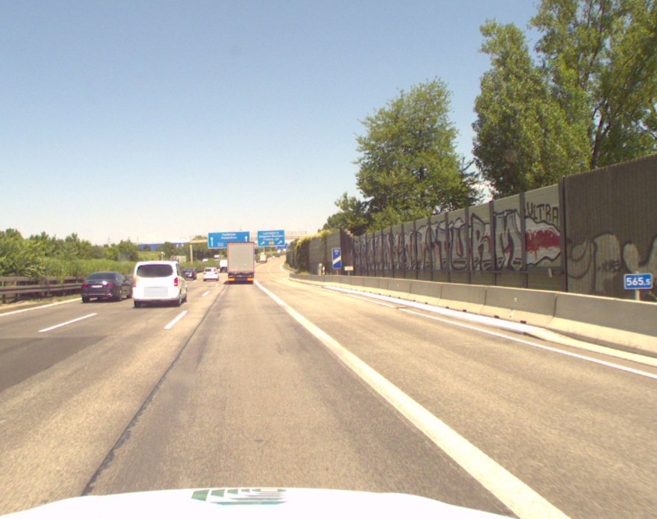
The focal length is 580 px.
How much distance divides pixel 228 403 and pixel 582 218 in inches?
432

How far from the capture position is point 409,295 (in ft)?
78.2

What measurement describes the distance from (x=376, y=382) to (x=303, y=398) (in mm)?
1443

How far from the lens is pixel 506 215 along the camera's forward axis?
60.9 ft

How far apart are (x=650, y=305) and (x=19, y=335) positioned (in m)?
13.1

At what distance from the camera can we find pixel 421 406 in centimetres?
658

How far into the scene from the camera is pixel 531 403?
685 cm

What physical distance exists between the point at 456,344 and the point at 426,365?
254 cm

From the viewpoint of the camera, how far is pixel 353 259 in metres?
41.4

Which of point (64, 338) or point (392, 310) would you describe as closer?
point (64, 338)

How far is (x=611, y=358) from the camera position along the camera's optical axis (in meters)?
10.3

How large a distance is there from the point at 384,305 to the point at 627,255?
34.1 feet

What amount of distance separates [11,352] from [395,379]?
750 centimetres

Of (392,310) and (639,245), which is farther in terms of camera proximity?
(392,310)

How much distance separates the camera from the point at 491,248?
19684mm

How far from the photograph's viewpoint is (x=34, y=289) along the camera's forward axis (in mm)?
25359

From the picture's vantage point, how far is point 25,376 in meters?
8.11

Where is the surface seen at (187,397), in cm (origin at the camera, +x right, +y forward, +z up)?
(-170, 670, -161)

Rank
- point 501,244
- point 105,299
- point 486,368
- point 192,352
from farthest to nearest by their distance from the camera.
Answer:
point 105,299
point 501,244
point 192,352
point 486,368

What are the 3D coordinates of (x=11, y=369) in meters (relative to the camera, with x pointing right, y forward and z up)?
(-5.12, 8.67, -1.75)

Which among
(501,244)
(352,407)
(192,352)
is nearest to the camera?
(352,407)

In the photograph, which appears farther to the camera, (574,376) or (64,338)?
(64,338)

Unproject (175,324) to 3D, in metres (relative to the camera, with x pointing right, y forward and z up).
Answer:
(-4.30, 15.66, -1.79)
